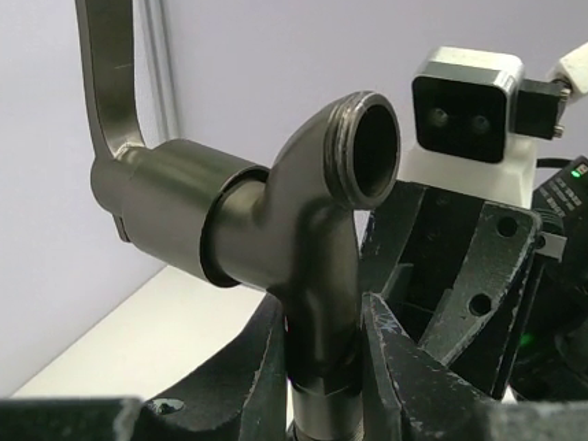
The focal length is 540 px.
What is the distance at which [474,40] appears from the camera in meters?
0.633

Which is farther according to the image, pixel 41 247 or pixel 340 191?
pixel 41 247

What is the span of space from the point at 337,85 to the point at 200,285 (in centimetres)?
42.0

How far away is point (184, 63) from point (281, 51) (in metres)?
0.174

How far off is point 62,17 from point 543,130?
25.85 inches

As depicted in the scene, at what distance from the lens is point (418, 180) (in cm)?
24.2

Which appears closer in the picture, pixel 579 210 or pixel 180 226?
pixel 180 226

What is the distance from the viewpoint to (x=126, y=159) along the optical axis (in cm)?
13.1

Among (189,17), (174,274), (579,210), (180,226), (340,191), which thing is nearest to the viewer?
(340,191)

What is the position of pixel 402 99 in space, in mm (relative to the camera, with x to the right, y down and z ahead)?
(145, -161, 714)

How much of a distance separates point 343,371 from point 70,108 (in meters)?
0.709

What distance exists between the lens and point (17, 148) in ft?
2.231

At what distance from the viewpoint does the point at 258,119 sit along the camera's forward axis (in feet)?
2.747

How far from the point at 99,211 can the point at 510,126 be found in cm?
71.8

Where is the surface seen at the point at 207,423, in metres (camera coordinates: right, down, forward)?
(-0.011, 0.025, 0.067)

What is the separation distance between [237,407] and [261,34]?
748 mm

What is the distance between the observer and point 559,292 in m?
0.280

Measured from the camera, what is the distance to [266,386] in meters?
0.097

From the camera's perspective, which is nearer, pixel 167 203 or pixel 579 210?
pixel 167 203

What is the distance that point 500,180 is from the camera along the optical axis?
22.2 centimetres

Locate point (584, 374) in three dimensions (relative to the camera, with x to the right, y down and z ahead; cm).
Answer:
(16.4, 8.7, 28.7)

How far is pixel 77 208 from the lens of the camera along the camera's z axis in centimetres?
78.4

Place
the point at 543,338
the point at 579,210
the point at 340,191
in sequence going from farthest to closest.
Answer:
the point at 543,338 > the point at 579,210 > the point at 340,191
